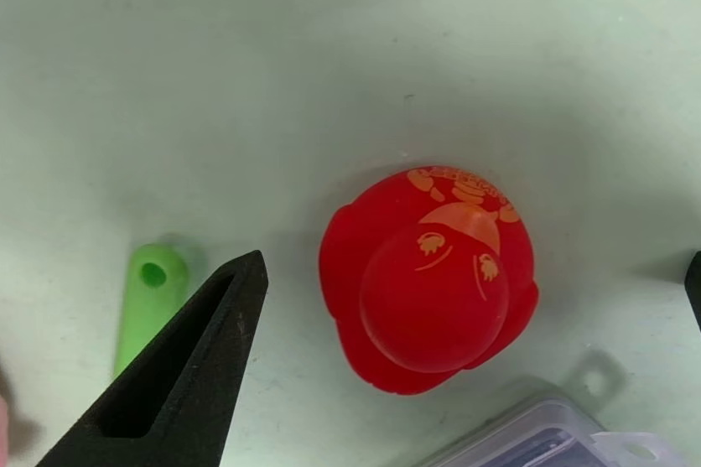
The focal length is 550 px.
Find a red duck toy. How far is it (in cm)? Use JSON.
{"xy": [424, 255], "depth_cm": 9.0}
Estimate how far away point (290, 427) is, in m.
0.167
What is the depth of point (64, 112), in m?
0.119
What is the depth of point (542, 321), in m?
0.134
